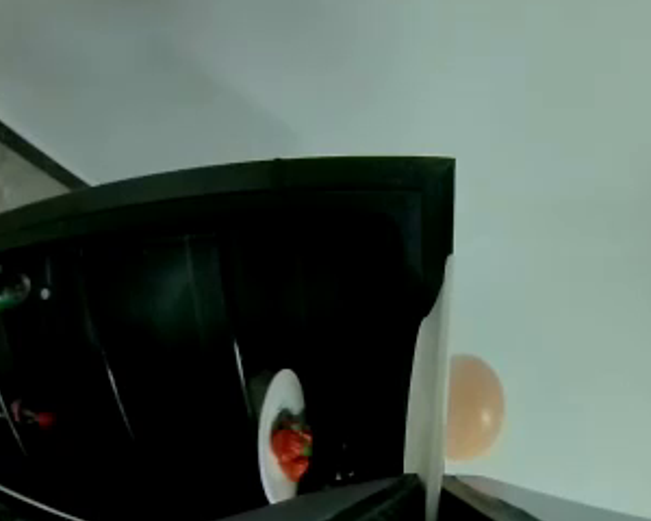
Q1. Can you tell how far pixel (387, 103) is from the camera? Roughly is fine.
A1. About 65cm.

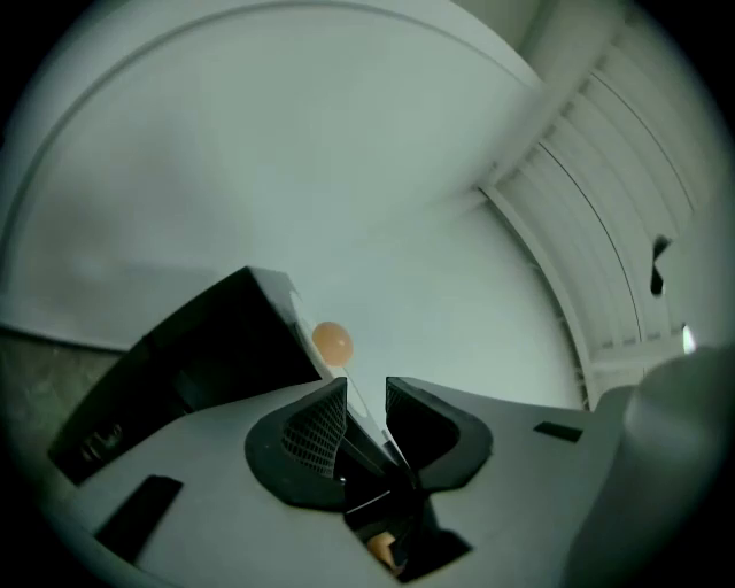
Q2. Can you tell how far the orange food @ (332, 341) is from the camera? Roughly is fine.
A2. About 16cm.

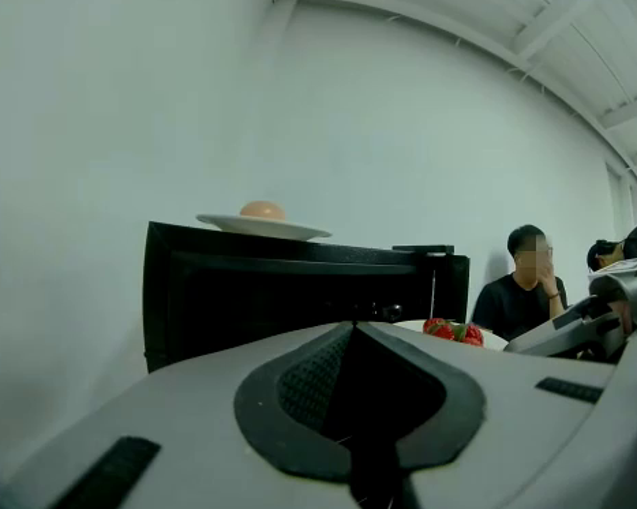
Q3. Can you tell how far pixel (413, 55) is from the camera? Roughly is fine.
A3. About 85cm.

